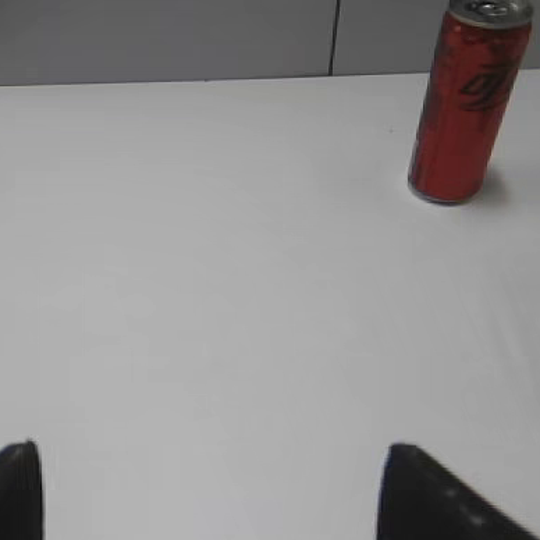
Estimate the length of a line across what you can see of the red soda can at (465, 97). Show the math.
Actual span ≈ 5.7 cm
Opposite edges: (428, 87), (506, 108)
Span in pixels = sqrt((506 - 428)^2 + (108 - 87)^2) = 81 px
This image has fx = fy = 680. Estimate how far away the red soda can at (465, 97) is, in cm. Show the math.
Distance from the camera = focal length * actual span / span in pixels = 680 * 5.7 / 81 = 47.9 cm
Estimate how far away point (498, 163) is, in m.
0.573
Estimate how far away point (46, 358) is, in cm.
48.2
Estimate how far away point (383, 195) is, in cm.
56.1
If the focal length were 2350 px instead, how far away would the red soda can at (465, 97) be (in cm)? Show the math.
Distance from the camera = focal length * actual span / span in pixels = 2350 * 5.7 / 81 = 165.4 cm
